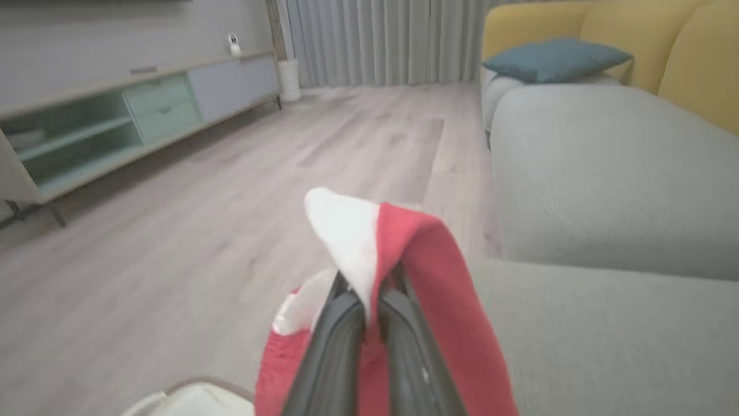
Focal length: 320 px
the depth at pixel (243, 65)?
a) 1.35 metres b) 2.38 metres
=> b
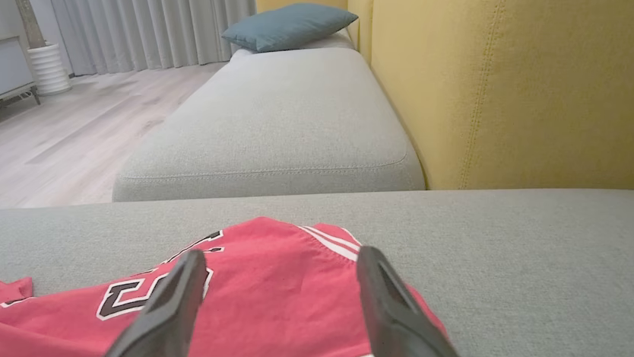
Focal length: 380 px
the depth at pixel (346, 339)?
a) 0.22 metres b) 0.11 metres
=> a
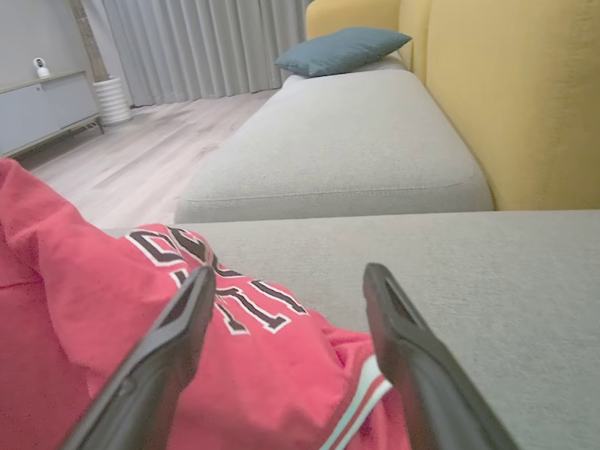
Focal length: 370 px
the depth at pixel (192, 102)?
a) 3.79 metres b) 16.28 metres c) 6.16 metres d) 10.01 metres
=> a
